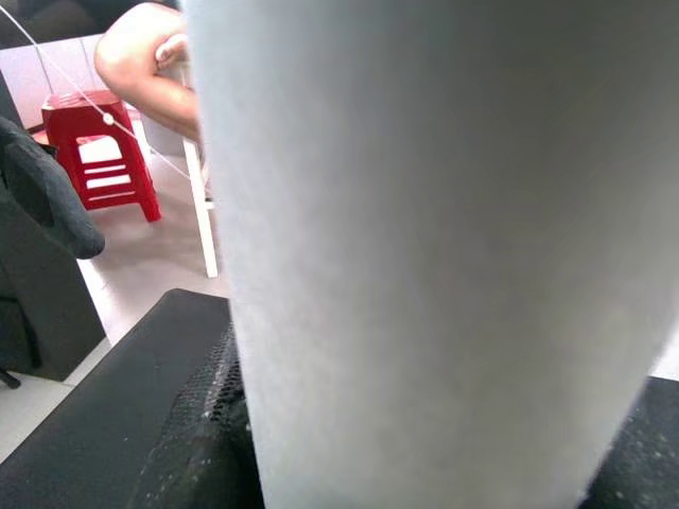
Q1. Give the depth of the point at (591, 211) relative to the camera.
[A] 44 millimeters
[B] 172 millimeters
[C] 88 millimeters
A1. [A]

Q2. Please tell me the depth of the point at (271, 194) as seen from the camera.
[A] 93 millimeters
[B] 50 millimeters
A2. [B]

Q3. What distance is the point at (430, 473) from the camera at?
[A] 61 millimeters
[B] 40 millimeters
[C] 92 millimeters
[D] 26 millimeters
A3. [A]

